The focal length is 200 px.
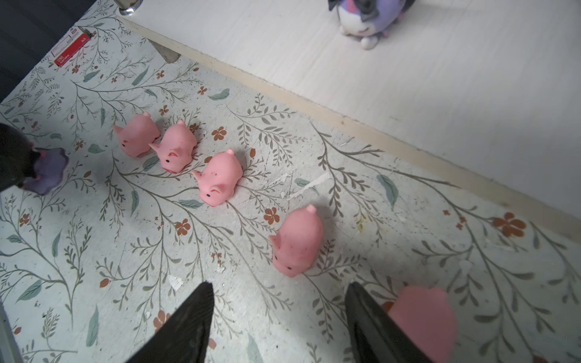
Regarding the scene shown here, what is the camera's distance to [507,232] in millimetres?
132

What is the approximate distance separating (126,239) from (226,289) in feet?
0.400

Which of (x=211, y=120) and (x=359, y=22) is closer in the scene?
(x=359, y=22)

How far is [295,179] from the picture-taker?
181mm

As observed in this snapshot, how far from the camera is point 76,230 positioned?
0.744ft

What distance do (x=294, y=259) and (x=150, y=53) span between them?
0.345 meters

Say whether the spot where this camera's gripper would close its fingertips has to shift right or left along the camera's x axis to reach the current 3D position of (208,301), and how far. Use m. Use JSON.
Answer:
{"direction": "left", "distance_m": 0.030}

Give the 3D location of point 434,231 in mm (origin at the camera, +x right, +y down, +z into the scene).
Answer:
(108, 36, 142)

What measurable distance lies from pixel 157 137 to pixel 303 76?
19.3 cm

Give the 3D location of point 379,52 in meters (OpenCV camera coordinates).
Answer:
(0.061, -0.071, 0.123)

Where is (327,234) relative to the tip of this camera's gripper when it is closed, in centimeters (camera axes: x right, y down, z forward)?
(3.8, -0.8, 6.5)

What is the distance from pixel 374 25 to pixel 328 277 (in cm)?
15.1

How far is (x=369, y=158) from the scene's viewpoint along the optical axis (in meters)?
0.170

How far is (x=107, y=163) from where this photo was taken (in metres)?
0.249

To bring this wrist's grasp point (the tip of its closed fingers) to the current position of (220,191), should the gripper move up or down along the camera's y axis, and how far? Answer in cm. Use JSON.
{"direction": "up", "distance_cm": 4.0}

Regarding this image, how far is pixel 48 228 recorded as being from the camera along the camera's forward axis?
239 mm

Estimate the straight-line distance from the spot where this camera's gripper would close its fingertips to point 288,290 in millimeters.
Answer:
67

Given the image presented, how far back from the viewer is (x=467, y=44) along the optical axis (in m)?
0.110

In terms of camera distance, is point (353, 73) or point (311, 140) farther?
point (311, 140)

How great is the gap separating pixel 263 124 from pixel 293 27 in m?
0.084

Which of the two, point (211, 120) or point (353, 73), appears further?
point (211, 120)

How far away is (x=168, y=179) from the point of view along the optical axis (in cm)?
21.7

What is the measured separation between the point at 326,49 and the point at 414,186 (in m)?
0.113

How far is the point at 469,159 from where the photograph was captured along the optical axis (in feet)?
0.303

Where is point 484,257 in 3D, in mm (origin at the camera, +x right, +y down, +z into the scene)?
(131, 49, 131)

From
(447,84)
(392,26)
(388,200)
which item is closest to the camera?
(447,84)

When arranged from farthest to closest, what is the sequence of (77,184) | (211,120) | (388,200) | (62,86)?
(62,86) → (77,184) → (211,120) → (388,200)
